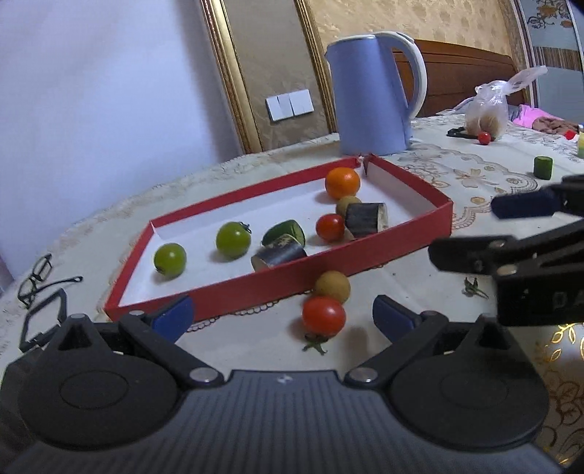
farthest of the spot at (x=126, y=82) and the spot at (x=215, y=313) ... the spot at (x=126, y=82)
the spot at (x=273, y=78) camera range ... 34 inches
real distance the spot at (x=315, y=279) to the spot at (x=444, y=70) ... 62 inches
